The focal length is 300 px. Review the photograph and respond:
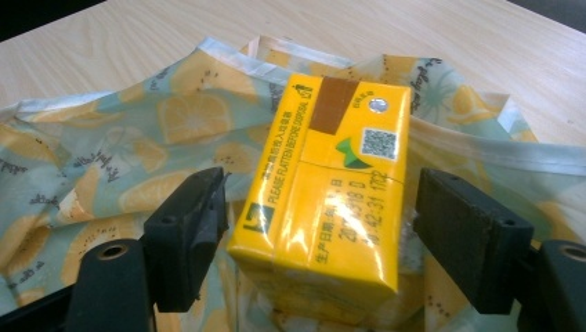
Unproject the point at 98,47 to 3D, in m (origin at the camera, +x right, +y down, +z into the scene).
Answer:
(-0.190, -0.116, 0.293)

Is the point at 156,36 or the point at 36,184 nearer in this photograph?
the point at 36,184

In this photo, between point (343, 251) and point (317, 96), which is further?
point (317, 96)

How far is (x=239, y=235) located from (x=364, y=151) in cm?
4.0

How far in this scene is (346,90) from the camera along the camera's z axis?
0.311 ft

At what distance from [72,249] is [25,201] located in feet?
0.129

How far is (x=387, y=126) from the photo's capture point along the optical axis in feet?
0.287

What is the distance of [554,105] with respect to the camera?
0.233 metres

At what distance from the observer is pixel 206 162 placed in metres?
0.177

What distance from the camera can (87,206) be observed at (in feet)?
0.578

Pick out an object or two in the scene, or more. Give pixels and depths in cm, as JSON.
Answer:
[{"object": "yellow drink carton", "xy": [325, 187], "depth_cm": 7.9}]

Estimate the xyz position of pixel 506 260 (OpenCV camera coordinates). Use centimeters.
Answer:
(4.7, 2.1, 6.5)

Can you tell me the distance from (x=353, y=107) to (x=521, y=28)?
11.70 inches

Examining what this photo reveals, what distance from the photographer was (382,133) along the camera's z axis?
86 millimetres

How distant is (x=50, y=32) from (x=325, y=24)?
11.17 inches

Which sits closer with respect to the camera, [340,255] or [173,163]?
[340,255]

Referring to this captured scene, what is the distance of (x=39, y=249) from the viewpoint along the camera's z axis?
17.9cm

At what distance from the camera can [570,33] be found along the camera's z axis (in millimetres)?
275
